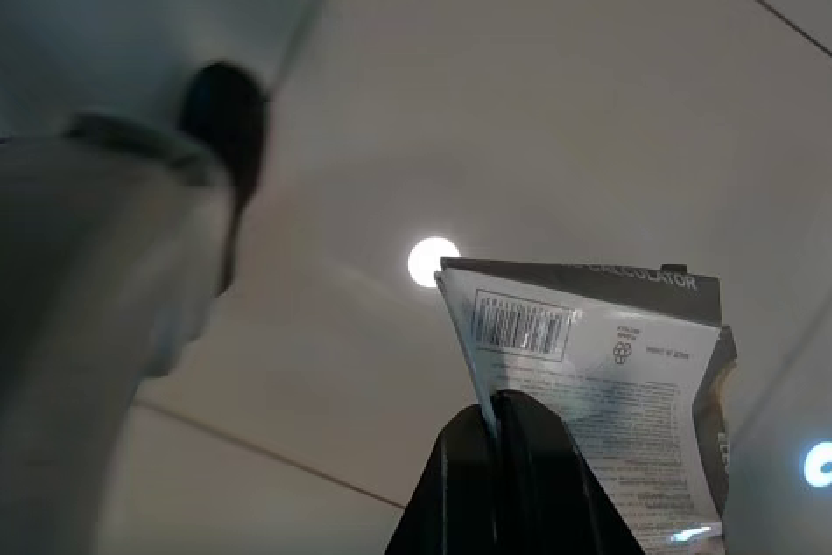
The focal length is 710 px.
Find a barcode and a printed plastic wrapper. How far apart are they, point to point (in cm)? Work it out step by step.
Barcode: pixel (510, 324), depth ≈ 13.5 cm
Printed plastic wrapper: pixel (627, 351), depth ≈ 14.8 cm
Difference across the image ≈ 2.7 cm
Depth difference = 14.8 - 13.5 = 1.3 cm
Straight-line distance = √(difference across the image² + depth difference²) = √(2.7² + 1.3²) = 3.0 cm
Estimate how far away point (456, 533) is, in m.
0.078
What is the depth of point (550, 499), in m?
0.080
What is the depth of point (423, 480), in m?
0.090
